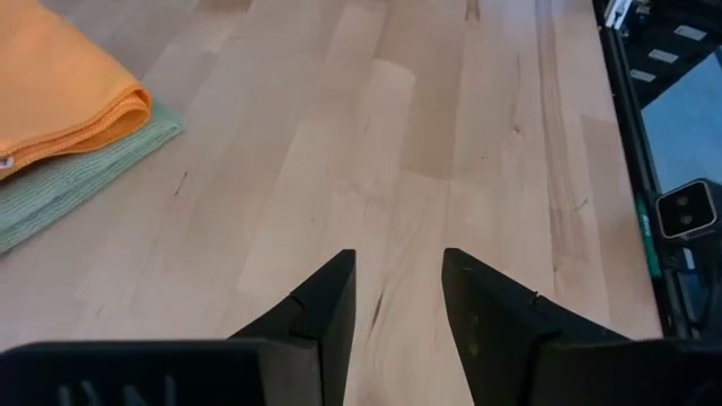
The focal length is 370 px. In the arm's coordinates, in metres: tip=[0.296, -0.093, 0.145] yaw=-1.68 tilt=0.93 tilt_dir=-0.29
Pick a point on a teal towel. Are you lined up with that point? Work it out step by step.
Teal towel: pixel (41, 193)
Spot straight below the gripper: (328, 358)
Gap right in the picture ~ -0.190 m
Gap up in the picture ~ 0.087 m
Picture right, in the arm's axes = (cos(yaw), sin(yaw)) = (cos(-1.68), sin(-1.68)) = (-0.109, -0.994)
Picture up, in the arm's axes = (-sin(yaw), cos(yaw)) = (0.994, -0.109)
Move = gap right * picture right + gap up * picture up = -0.190 * (-0.109, -0.994) + 0.087 * (0.994, -0.109) = (0.107, 0.179) m
Goal = tip + move = (0.296, -0.093) + (0.107, 0.179) = (0.403, 0.086) m
Distance to move = sqrt(0.107**2 + 0.179**2) = 0.209 m
Lined up (within 0.02 m)? 0.209 >= 0.02, so no
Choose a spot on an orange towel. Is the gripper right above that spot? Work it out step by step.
Orange towel: pixel (73, 99)
Spot straight below the gripper: (328, 358)
Gap right in the picture ~ -0.186 m
Gap up in the picture ~ 0.150 m
Picture right, in the arm's axes = (cos(yaw), sin(yaw)) = (cos(-1.68), sin(-1.68)) = (-0.109, -0.994)
Picture up, in the arm's axes = (-sin(yaw), cos(yaw)) = (0.994, -0.109)
Move = gap right * picture right + gap up * picture up = -0.186 * (-0.109, -0.994) + 0.150 * (0.994, -0.109) = (0.169, 0.169) m
Goal = tip + move = (0.296, -0.093) + (0.169, 0.169) = (0.465, 0.076) m
Distance to move = sqrt(0.169**2 + 0.169**2) = 0.239 m
Lined up (within 0.02 m)? 0.239 >= 0.02, so no
